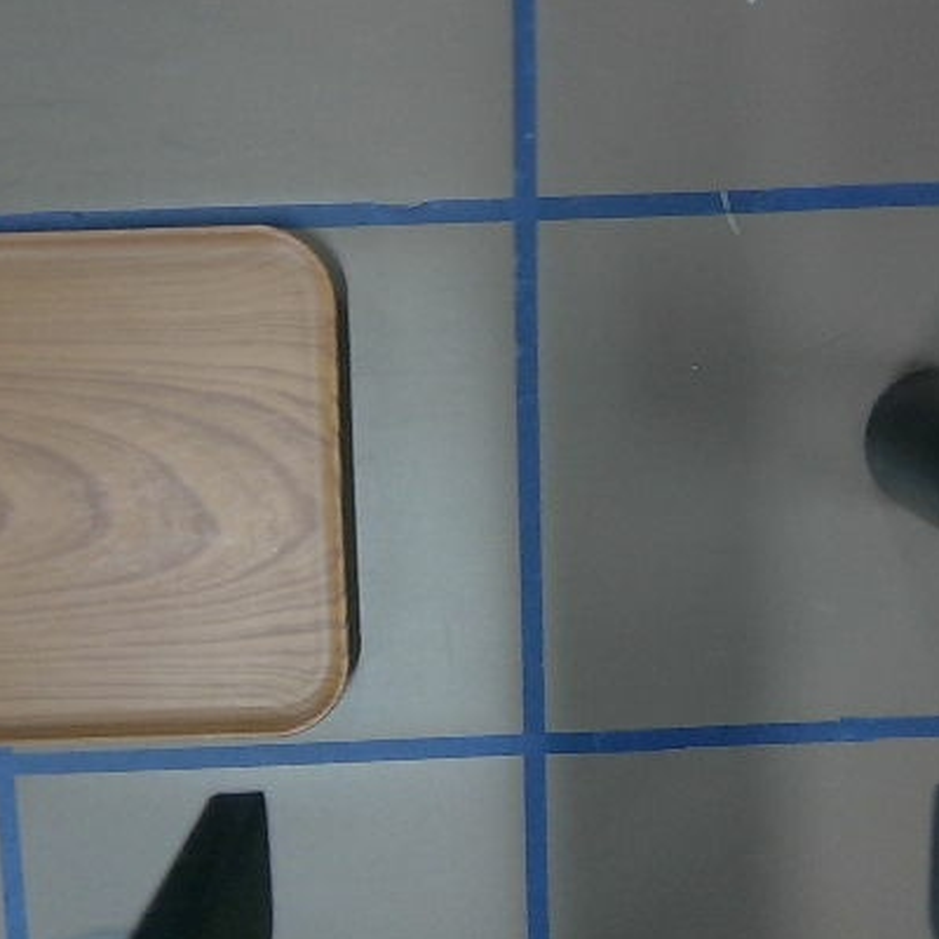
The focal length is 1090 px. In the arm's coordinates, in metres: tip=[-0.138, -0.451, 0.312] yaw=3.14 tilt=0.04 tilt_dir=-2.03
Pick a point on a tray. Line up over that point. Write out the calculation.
Tray: pixel (50, 468)
Spot straight below the gripper: (530, 498)
Gap right in the picture ≈ -0.211 m
Gap up in the picture ≈ 0.019 m
Picture right, in the arm's axes = (cos(yaw), sin(yaw)) = (cos(3.14), sin(3.14)) = (-1.000, 0.002)
Picture up, in the arm's axes = (-sin(yaw), cos(yaw)) = (-0.002, -1.000)
Move = gap right * picture right + gap up * picture up = -0.211 * (-1.000, 0.002) + 0.019 * (-0.002, -1.000) = (0.211, -0.019) m
Target = tip + move = (-0.138, -0.451) + (0.211, -0.019) = (0.073, -0.470) m
Length of the move = sqrt(0.211^2 + (-0.019)^2) = 0.212 m
Lined up before moving (within 0.02 m)? 0.212 >= 0.02, so no
